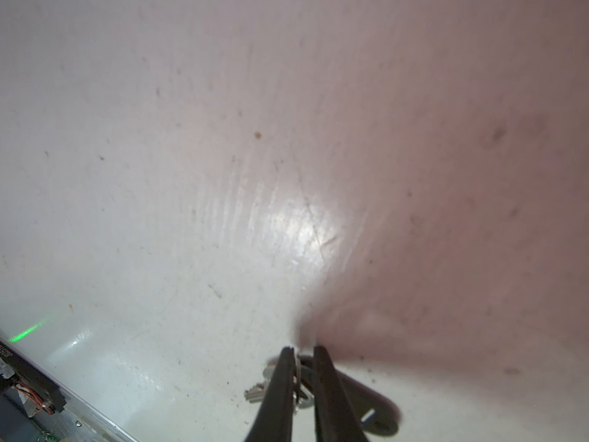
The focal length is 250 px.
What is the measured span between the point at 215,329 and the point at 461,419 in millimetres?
105

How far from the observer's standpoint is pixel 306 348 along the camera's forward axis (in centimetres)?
10.1

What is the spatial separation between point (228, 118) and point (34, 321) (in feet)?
1.009

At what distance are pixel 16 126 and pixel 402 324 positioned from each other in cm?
17.1

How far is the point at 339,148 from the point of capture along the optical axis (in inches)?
2.39

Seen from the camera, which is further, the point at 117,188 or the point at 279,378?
the point at 117,188

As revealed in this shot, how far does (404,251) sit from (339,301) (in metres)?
0.029

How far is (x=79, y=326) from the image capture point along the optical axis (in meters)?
0.196

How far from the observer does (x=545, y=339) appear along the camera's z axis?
0.203 feet

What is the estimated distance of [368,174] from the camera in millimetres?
61

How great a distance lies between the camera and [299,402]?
0.364 ft

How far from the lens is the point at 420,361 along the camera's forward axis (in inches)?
3.19

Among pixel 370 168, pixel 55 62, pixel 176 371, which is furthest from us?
pixel 176 371

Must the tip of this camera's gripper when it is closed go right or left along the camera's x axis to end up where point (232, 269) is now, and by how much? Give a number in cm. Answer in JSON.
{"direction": "left", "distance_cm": 2.7}

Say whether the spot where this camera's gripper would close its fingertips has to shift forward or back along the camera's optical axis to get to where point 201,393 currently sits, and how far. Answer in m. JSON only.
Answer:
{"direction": "forward", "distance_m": 0.068}

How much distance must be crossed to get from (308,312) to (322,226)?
0.036 m

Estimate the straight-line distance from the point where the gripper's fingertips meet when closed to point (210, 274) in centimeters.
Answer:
4.9

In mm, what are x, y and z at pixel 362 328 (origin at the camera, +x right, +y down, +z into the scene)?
(24, 34, 85)

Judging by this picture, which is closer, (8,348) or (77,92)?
(77,92)

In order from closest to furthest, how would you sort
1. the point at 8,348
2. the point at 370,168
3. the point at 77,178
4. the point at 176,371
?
1. the point at 370,168
2. the point at 77,178
3. the point at 176,371
4. the point at 8,348

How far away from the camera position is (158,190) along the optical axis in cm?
9.2

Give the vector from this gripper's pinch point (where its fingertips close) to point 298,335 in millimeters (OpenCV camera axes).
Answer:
(-2, -7, 5)

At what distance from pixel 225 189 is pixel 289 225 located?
0.076 feet

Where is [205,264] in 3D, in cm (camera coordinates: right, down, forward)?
(-3.6, 1.6, 10.2)

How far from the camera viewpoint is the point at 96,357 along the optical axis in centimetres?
21.6

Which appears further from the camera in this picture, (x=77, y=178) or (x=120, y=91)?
(x=77, y=178)

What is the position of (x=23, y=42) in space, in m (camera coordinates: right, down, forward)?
(-0.091, -0.056, 0.086)
